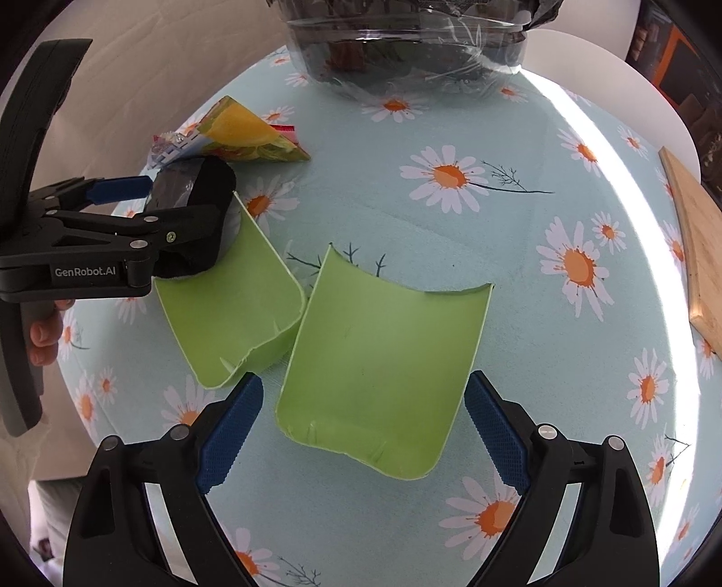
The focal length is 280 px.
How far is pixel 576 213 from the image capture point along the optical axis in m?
0.145

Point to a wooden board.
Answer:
[700,244]

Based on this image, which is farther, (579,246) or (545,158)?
(545,158)

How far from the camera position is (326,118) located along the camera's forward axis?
20.2cm

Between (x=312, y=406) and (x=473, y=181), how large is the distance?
164mm

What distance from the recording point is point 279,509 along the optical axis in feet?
0.381

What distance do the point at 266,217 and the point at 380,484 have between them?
0.174 metres

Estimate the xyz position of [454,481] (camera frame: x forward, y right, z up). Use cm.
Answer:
(11.2, 4.7, -9.0)

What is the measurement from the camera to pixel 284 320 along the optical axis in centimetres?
14.2

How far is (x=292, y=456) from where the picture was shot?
0.413ft

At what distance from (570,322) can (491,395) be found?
0.084 m

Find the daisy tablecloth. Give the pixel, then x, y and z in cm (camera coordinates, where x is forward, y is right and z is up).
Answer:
[519, 149], at (16.8, 12.5, 11.9)

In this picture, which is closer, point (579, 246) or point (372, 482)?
point (372, 482)

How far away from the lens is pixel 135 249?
9.8 centimetres

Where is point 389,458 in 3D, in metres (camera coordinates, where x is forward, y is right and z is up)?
(0.097, 0.011, -0.062)

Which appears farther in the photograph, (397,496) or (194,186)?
(194,186)

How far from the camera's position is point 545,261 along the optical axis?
13.9cm

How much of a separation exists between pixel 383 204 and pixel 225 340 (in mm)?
125

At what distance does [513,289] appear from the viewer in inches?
5.39
